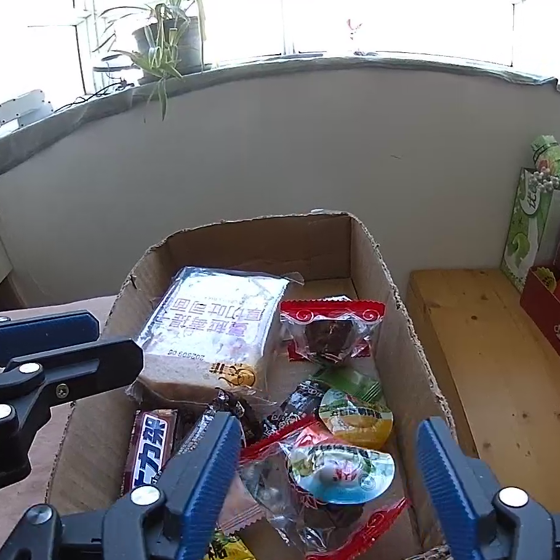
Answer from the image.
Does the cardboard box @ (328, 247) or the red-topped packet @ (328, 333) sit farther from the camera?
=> cardboard box
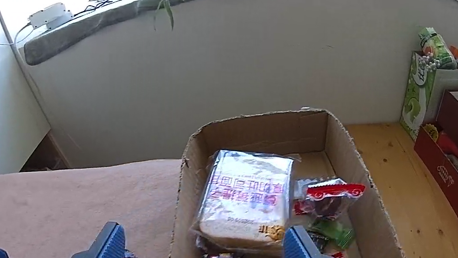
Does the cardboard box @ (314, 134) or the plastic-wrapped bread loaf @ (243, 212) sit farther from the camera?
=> cardboard box
